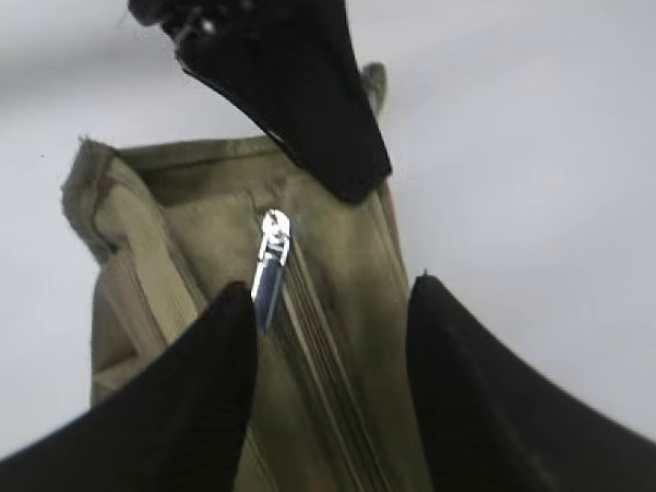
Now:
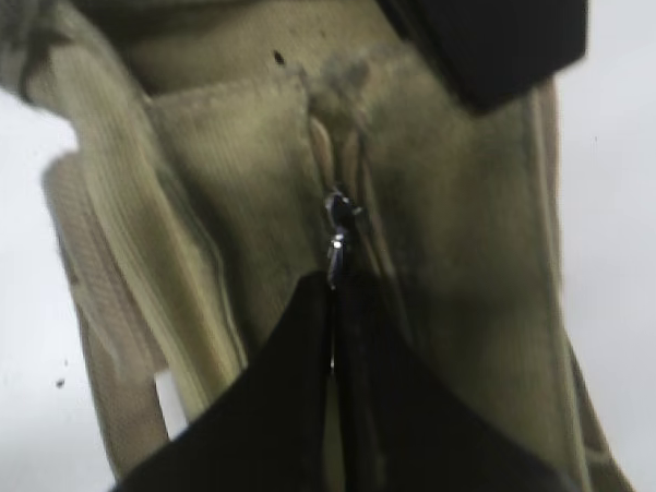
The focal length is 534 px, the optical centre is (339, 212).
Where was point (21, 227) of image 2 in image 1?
[43, 340]
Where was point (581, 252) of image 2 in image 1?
[488, 315]
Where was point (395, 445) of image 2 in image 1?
on the gripper
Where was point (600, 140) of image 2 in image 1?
[488, 229]
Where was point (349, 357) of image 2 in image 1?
on the gripper
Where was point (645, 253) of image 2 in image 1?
[538, 311]
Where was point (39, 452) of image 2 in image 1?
out of view
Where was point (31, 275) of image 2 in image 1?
[51, 379]
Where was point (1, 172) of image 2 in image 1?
[29, 297]
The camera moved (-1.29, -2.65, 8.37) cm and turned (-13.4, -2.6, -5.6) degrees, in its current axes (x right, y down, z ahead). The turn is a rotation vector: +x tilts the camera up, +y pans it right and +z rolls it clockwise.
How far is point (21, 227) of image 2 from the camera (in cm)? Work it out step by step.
Same point in image 1: (43, 340)
Lens distortion: small
Corrected for the turn = (43, 340) rotated by (13.4, 2.6, 5.6) degrees = (75, 185)
Parallax in x = 75 − 21 = 54 px
Pixels from centre = 75 − 339 = -264 px
Depth = (focal length × move right − pixels from centre × move ahead) / parallax = (534 × (-1.29) − (-264) × 8.37) / 54 = (-688.86 − (-2209.68)) / 54 = 1520.82 / 54 = 28.2 cm
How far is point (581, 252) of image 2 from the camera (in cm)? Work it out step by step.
Same point in image 1: (488, 315)
Lens distortion: small
Corrected for the turn = (488, 315) rotated by (13.4, 2.6, 5.6) degrees = (507, 205)
Parallax in x = 507 − 581 = -74 px
Pixels from centre = 507 − 339 = 168 px
Depth = (focal length × move right − pixels from centre × move ahead) / parallax = (534 × (-1.29) − 168 × 8.37) / (-74) = (-688.86 − 1406.16) / (-74) = -2095.02 / (-74) = 28.3 cm
